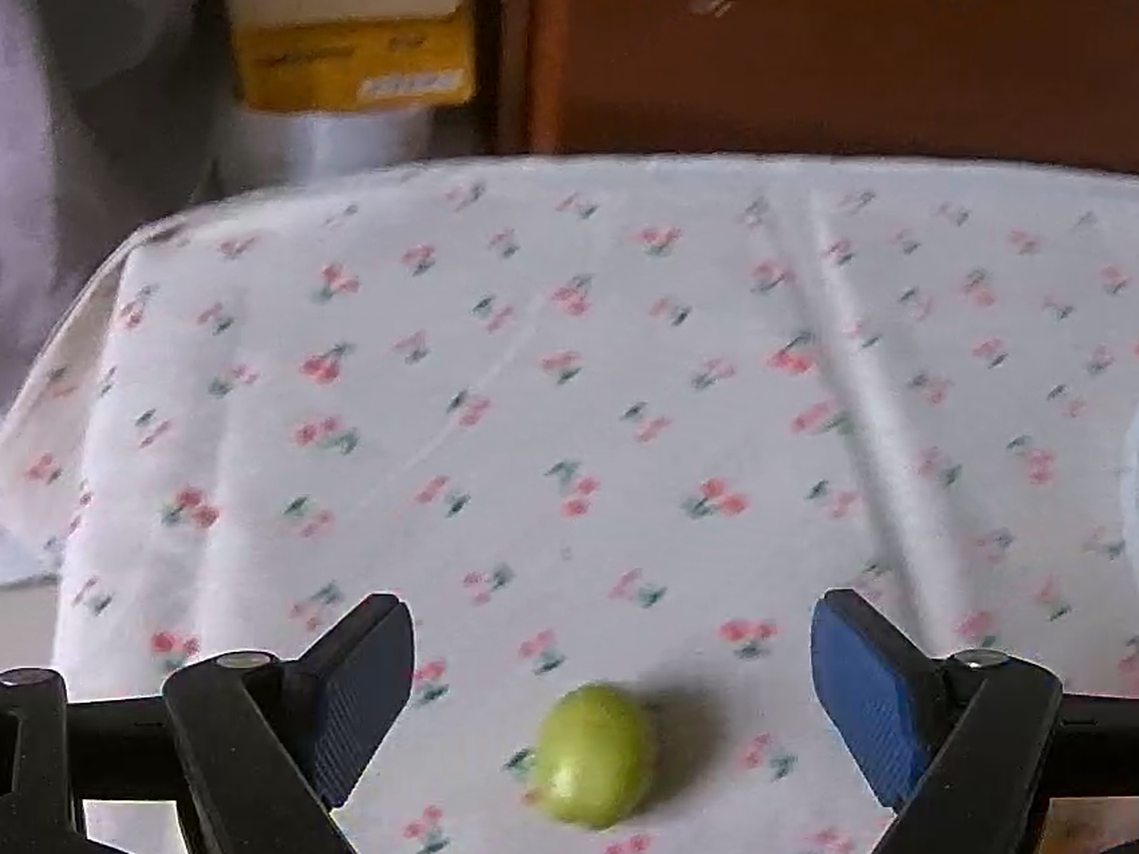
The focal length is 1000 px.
1. Would the centre of the photo get closer to the brown wooden cabinet near [952, 11] if the brown wooden cabinet near [952, 11] were nudged slightly leftward?
yes
2. Which way does the brown wooden cabinet near [952, 11] travel if it's shoved inward, toward the photo's middle, left or right?
left
